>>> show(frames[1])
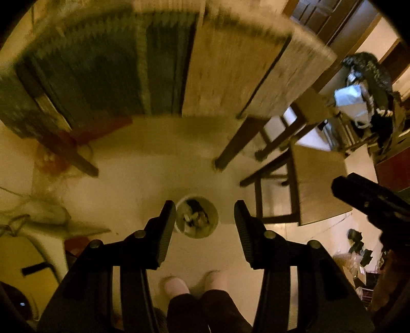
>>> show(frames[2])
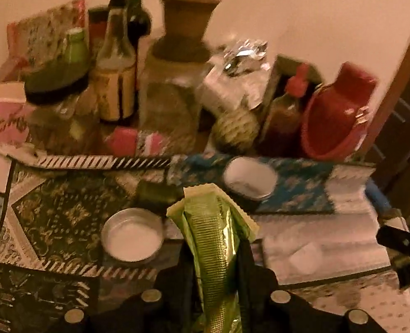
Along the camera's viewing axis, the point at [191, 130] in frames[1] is 84.9 centimeters out.
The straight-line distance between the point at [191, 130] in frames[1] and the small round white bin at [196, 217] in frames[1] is 47.2 centimeters.
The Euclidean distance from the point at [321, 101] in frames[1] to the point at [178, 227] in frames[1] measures 86.6 centimeters.
